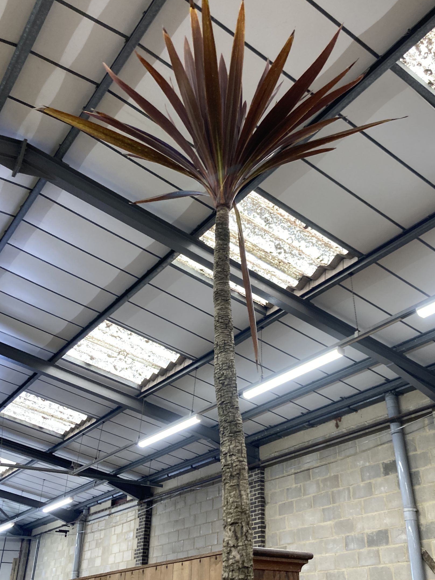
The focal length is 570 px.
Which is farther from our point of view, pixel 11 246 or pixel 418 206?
pixel 11 246

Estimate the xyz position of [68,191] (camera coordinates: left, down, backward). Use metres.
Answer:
(1.32, -0.87, -5.04)

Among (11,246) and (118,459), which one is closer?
(11,246)

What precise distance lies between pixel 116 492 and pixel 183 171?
1204cm

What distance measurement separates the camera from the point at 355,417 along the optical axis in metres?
7.77

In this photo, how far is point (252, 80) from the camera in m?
4.11

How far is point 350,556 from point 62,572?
9.78m

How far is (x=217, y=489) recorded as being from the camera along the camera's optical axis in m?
9.86

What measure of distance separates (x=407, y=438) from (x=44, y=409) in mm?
6297

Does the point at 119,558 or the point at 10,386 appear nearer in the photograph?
the point at 10,386

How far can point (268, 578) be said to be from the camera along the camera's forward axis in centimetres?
212

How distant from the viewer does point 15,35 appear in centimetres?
412

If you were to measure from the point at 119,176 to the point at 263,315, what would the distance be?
2.34 m

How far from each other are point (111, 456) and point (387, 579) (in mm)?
6114

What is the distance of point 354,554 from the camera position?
23.2 ft

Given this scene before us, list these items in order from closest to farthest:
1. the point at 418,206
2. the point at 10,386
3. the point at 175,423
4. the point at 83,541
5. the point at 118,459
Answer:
the point at 418,206, the point at 175,423, the point at 10,386, the point at 118,459, the point at 83,541

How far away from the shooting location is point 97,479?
11.2 metres

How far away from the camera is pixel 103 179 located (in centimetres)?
515

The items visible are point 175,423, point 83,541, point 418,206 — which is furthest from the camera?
point 83,541

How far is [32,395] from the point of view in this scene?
9557 millimetres

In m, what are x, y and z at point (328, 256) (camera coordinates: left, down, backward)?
(-1.09, -0.33, -5.53)

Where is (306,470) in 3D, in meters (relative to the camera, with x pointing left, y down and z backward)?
(-1.30, 2.64, -8.22)

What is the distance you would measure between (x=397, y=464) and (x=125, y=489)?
659 centimetres
